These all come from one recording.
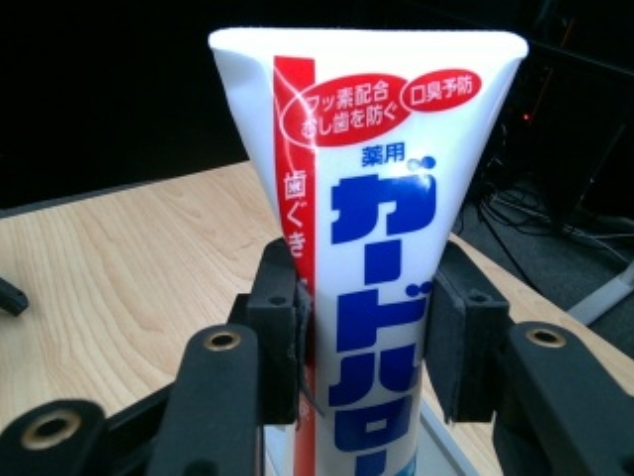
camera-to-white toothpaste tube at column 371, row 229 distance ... 0.078 m.
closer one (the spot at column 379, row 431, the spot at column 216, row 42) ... The spot at column 216, row 42.
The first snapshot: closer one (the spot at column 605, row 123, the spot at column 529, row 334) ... The spot at column 529, row 334.
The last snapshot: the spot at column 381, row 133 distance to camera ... 0.072 m.
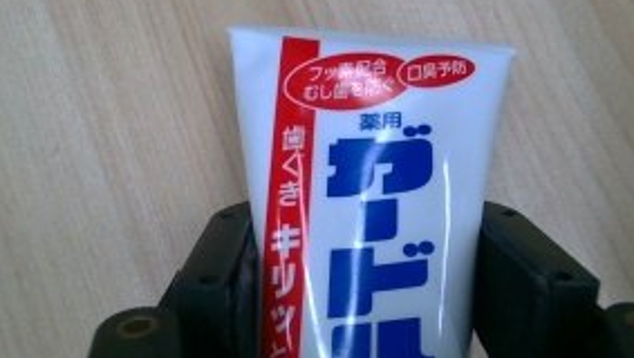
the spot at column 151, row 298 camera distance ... 0.109 m.
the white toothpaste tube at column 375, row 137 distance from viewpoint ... 0.080 m.
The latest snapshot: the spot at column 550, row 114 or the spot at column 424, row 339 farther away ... The spot at column 550, row 114.
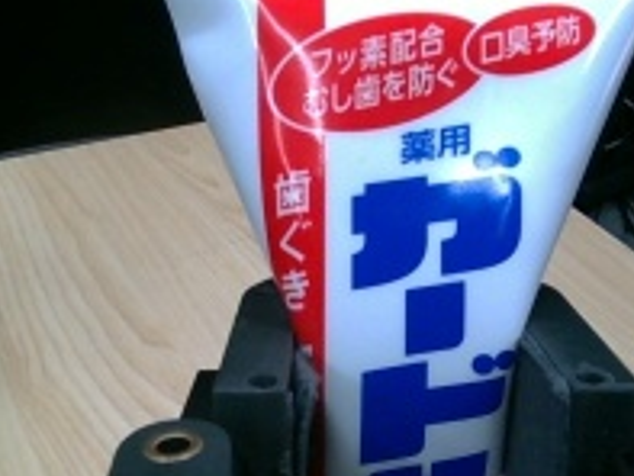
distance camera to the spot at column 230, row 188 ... 0.519 m.
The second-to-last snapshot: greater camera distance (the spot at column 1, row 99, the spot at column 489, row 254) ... The spot at column 1, row 99.
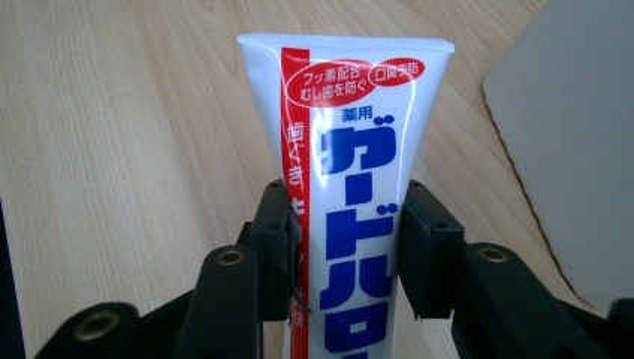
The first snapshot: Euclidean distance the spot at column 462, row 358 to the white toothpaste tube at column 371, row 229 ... 0.028 m.
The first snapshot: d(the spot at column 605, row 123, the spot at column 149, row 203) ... 1.656 m.
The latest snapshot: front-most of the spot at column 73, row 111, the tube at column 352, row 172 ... The tube at column 352, row 172.
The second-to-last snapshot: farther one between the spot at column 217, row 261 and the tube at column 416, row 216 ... The spot at column 217, row 261.
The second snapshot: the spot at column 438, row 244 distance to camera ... 0.080 m.
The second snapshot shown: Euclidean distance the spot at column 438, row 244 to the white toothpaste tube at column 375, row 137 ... 0.020 m.
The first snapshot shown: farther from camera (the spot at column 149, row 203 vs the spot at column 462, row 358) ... The spot at column 149, row 203.
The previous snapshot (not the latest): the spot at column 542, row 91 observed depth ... 0.074 m.
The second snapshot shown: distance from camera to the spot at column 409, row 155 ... 0.080 m.
